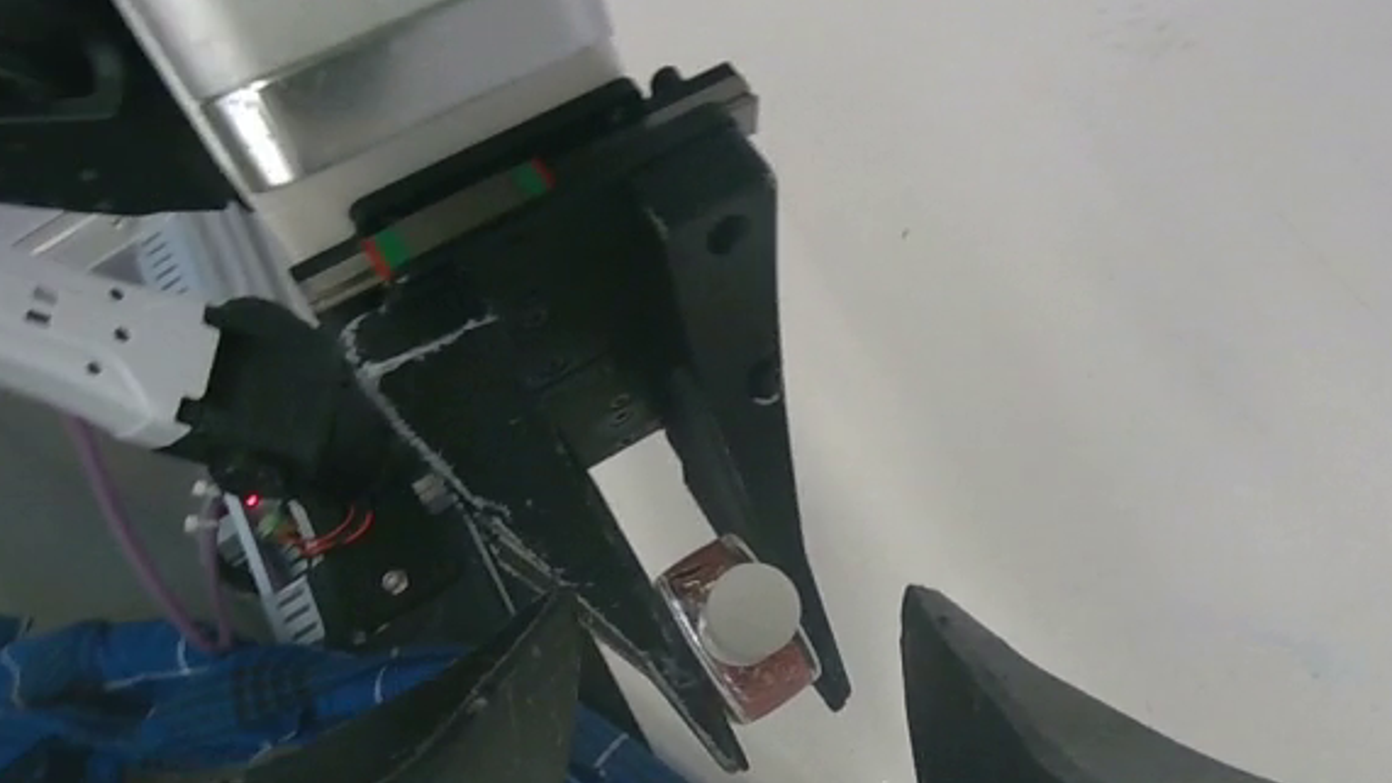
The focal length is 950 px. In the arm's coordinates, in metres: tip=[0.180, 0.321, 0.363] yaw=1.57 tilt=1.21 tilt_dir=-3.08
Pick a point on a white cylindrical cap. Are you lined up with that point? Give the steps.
White cylindrical cap: pixel (754, 601)
Going straight down, the gripper lands at: (769, 643)
Error right in the image ≈ -0.002 m
Error up in the image ≈ 0.007 m
Image right, in the arm's axes = (cos(yaw), sin(yaw)) = (cos(1.57), sin(1.57)) = (0.001, 1.000)
Image up, in the arm's axes = (-sin(yaw), cos(yaw)) = (-1.000, 0.001)
Move = error right * image right + error up * image up = -0.002 * (0.001, 1.000) + 0.007 * (-1.000, 0.001) = (-0.007, -0.002) m
Target = tip + move = (0.180, 0.321) + (-0.007, -0.002) = (0.173, 0.319) m
Distance to move = sqrt((-0.007)^2 + (-0.002)^2) = 0.007 m
Lined up (within 0.02 m)? 0.007 < 0.02, so yes
